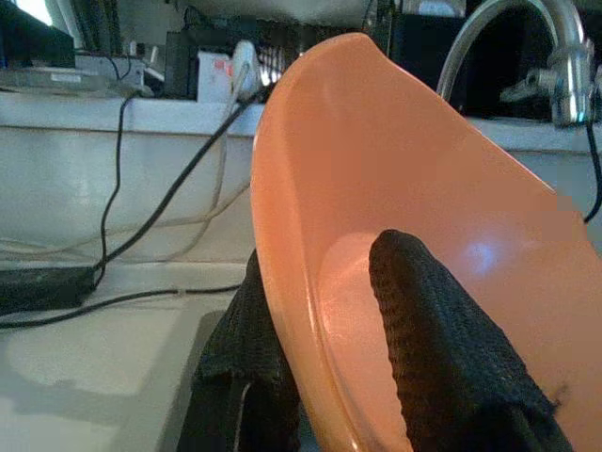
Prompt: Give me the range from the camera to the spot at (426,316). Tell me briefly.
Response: About 6.6 centimeters from the camera.

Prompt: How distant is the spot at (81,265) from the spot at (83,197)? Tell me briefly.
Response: Roughly 8.2 centimeters.

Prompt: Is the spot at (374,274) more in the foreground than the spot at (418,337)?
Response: no

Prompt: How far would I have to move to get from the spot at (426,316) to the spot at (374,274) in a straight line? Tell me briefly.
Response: About 3.3 centimeters.

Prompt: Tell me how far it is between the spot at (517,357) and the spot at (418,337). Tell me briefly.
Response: It's about 1.6 centimeters.

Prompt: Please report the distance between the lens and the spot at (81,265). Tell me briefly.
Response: The camera is 46.1 centimeters from the spot at (81,265).

